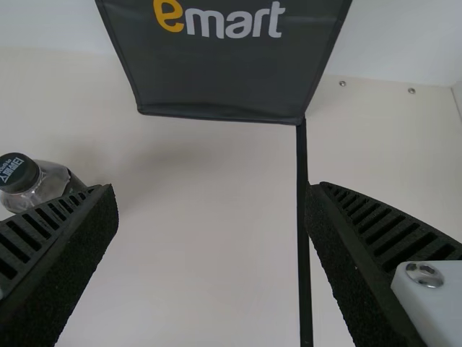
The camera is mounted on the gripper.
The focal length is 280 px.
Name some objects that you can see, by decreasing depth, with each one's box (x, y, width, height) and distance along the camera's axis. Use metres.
black emart bag: [97, 0, 254, 124], 0.378 m
clear plastic bottle: [0, 153, 87, 60], 0.280 m

